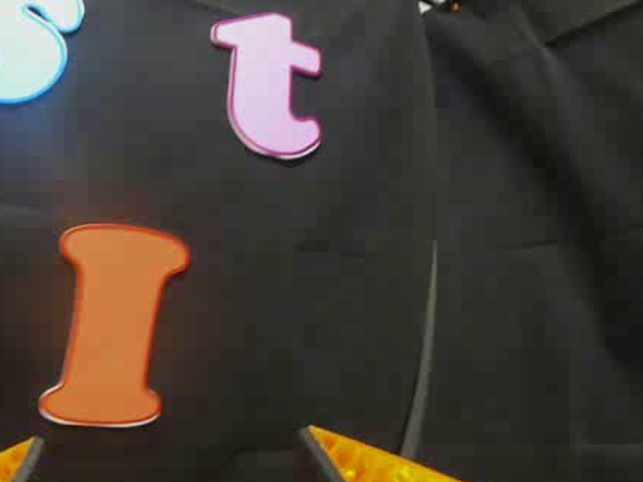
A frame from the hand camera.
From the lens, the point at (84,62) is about 54.4 cm away.
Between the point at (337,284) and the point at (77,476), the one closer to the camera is the point at (77,476).
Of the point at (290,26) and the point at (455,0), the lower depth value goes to the point at (290,26).
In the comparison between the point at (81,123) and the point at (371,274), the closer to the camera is the point at (81,123).
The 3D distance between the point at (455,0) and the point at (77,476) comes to 125.7 cm.
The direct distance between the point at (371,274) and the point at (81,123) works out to 49.4 cm.
